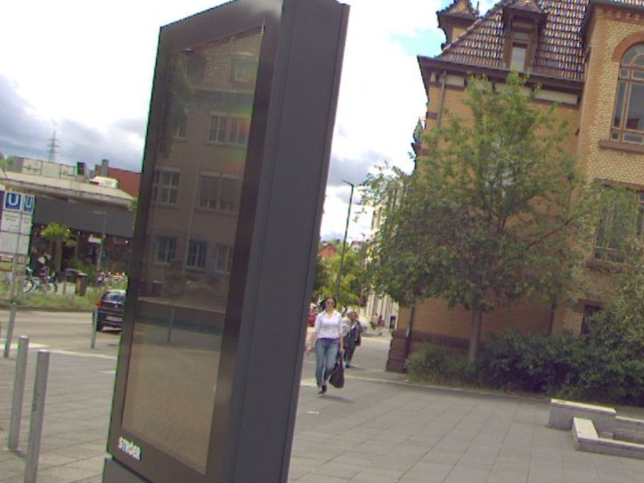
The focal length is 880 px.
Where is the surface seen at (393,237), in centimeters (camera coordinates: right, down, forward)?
(181, -9, 2194)

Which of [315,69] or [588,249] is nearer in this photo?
[315,69]

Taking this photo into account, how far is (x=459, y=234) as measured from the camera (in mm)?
20488

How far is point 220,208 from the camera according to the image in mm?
50891

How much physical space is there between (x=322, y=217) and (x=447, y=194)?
1859cm

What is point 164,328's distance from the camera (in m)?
26.2

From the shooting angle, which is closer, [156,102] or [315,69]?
[315,69]

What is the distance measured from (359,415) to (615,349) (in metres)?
9.99

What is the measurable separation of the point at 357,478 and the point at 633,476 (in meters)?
3.74

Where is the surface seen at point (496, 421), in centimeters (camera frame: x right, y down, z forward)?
(294, 291, 1439)

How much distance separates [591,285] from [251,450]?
16.7 meters

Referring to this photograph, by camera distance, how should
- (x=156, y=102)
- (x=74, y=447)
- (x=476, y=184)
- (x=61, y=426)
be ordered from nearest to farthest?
1. (x=156, y=102)
2. (x=74, y=447)
3. (x=61, y=426)
4. (x=476, y=184)

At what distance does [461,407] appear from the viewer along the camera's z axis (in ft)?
53.8

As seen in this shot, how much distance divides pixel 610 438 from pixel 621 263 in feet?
31.6

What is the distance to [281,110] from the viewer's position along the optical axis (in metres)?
3.31

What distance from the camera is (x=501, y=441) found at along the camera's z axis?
11777 mm

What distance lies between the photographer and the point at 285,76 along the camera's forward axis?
3325 mm

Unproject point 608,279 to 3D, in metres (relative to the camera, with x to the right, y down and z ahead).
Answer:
(8.04, 0.95, 23.78)

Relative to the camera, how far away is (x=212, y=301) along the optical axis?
112 feet

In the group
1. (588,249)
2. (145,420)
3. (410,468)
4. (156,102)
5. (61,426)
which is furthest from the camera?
(588,249)

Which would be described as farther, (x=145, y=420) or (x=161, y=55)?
(x=145, y=420)

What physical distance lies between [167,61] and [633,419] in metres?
15.7

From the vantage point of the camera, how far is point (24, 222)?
35.9m
